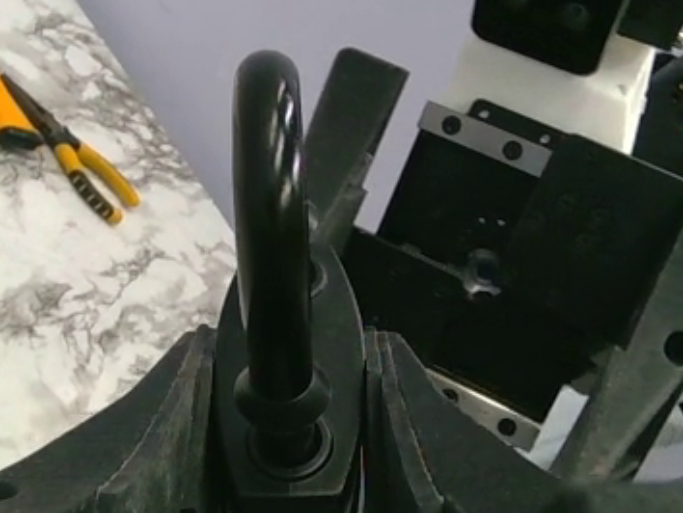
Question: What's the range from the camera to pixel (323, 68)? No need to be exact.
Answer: 83 centimeters.

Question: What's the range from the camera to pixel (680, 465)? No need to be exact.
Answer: 80 centimeters.

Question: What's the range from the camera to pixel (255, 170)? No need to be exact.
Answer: 9 centimeters.

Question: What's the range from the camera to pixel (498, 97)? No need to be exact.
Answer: 24 centimeters.

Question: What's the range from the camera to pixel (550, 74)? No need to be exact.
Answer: 23 centimeters.

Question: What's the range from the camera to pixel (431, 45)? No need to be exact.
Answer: 79 centimeters.

